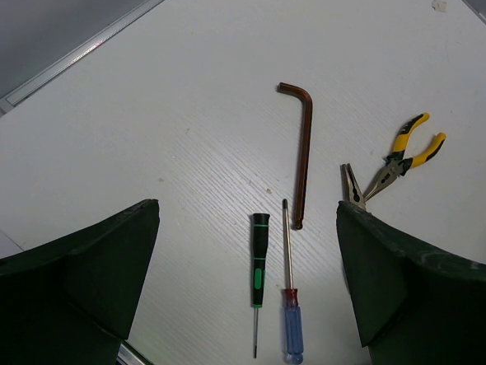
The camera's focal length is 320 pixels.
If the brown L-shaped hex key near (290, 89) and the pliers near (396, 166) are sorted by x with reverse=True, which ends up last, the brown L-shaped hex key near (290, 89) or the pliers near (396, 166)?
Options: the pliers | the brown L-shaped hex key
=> the brown L-shaped hex key
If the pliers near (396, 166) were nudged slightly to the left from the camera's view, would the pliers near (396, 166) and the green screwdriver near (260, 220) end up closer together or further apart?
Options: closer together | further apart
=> closer together
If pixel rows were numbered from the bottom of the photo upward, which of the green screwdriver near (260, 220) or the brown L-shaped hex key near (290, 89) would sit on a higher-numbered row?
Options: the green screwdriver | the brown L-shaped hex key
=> the brown L-shaped hex key
